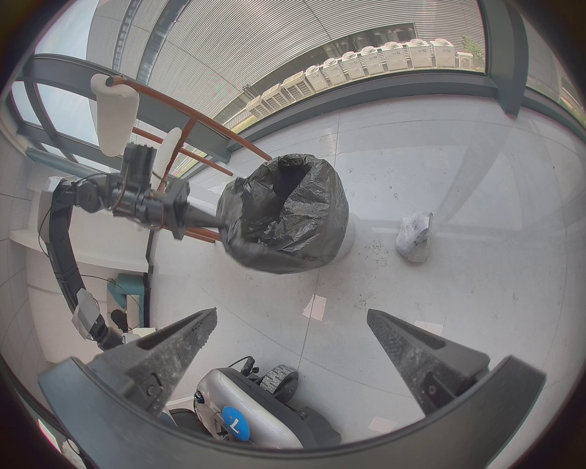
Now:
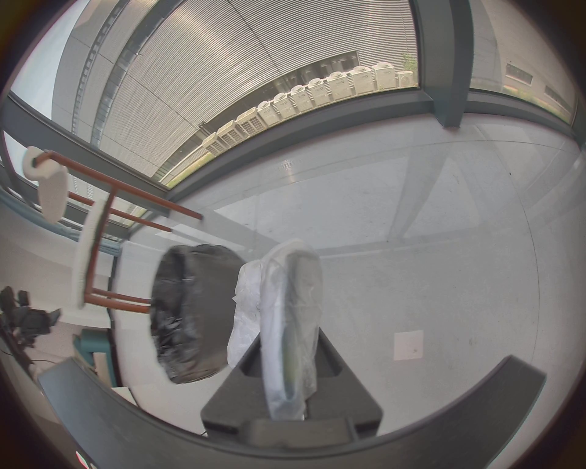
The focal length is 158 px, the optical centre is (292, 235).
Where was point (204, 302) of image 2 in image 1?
[329, 195]
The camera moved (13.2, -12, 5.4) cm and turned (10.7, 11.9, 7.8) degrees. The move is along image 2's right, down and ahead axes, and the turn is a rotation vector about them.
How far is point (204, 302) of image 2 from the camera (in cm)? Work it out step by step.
Same point in image 1: (329, 195)
Lens distortion: too large to triangulate
Estimated depth ≈ 20.8 cm
